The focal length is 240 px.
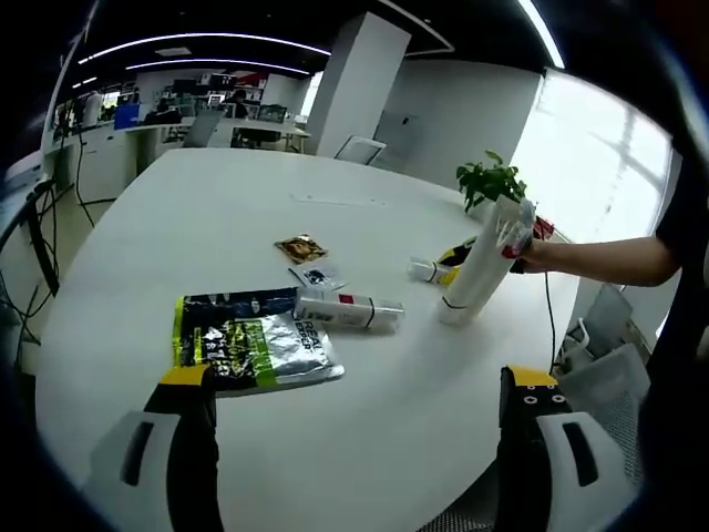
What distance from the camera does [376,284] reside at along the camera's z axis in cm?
34.2

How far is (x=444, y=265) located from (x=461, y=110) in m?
2.983

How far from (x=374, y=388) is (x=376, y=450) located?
6.4 cm

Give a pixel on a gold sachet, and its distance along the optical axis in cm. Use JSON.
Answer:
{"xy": [300, 248], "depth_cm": 35.4}

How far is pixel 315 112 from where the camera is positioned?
255.1 cm

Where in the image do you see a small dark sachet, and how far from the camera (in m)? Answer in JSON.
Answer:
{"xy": [316, 275], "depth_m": 0.313}

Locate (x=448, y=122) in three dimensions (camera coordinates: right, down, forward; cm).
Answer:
(115.8, -187.2, 250.6)

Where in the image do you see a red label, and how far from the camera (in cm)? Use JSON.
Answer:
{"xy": [346, 299], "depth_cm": 24.8}

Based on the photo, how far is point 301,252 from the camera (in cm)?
34.8

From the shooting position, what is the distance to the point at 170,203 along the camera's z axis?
1.121ft

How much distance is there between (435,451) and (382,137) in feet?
13.107

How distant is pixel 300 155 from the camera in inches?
38.56

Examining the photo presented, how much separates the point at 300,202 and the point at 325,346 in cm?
37.9

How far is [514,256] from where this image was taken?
0.891 ft

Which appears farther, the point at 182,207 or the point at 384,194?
the point at 384,194

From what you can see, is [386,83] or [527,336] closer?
[527,336]

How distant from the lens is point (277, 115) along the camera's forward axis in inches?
123.20

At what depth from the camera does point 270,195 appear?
1.619 ft

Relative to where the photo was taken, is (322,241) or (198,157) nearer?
(322,241)

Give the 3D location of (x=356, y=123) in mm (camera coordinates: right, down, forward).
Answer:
(-48, -1798, 2592)

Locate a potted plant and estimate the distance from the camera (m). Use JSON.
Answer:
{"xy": [491, 178], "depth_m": 0.872}
